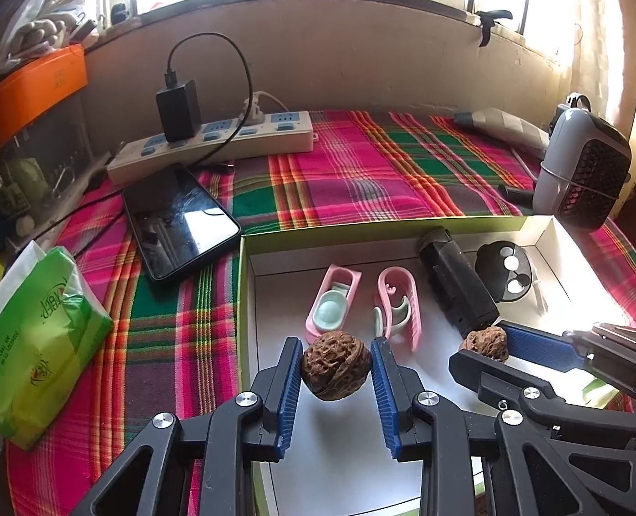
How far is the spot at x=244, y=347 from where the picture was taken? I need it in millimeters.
The distance between the lens and the spot at x=244, y=347 is 111 millimeters.

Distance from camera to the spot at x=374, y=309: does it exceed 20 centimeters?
No.

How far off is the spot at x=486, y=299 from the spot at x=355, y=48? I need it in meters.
The real-world distance between the spot at x=355, y=48 and the spot at x=486, y=299 is approximately 0.417 meters.

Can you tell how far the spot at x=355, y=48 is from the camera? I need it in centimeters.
The range from the camera to the spot at x=355, y=48 is 34.8 centimeters.

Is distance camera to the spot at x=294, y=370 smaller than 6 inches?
Yes.

